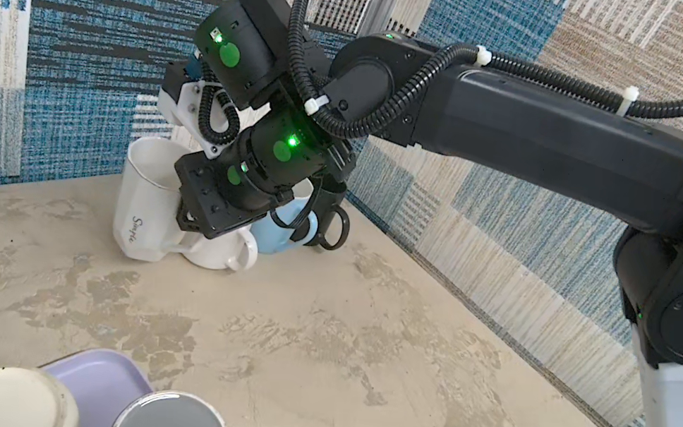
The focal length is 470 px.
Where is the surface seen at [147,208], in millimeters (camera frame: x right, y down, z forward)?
(-203, -4, 492)

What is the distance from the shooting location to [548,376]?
77.9 cm

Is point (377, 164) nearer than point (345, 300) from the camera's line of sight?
No

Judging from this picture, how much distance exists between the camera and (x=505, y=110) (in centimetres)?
30.6

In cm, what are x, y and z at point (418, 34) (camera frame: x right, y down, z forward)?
(13.5, -29.5, 85.8)

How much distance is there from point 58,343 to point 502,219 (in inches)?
25.91

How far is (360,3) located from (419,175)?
1.011ft

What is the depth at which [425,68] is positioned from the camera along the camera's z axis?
303mm

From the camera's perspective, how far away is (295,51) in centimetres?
32.7

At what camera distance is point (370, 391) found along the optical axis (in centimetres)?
55.8

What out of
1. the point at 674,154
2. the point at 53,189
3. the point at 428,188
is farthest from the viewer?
the point at 428,188

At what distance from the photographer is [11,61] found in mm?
531

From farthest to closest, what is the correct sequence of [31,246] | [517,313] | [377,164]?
[377,164], [517,313], [31,246]

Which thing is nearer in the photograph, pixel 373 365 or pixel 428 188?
pixel 373 365

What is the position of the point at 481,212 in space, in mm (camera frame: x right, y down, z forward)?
(239, -2, 825)

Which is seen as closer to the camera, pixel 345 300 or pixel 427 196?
pixel 345 300

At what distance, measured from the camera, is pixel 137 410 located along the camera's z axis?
0.975ft

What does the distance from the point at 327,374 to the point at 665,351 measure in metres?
0.344

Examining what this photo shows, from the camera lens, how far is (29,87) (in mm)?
559

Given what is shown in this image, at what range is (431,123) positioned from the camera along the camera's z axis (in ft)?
1.030

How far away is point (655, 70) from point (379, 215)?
0.493m

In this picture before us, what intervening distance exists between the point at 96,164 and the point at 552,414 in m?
0.732

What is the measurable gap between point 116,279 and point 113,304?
0.122 feet
